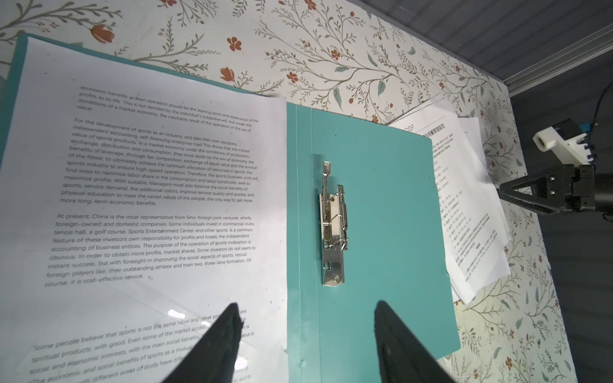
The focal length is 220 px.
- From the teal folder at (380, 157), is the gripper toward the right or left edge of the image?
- Left
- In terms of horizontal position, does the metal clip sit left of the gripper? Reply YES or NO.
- NO
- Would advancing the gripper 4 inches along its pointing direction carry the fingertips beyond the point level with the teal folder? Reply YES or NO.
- NO
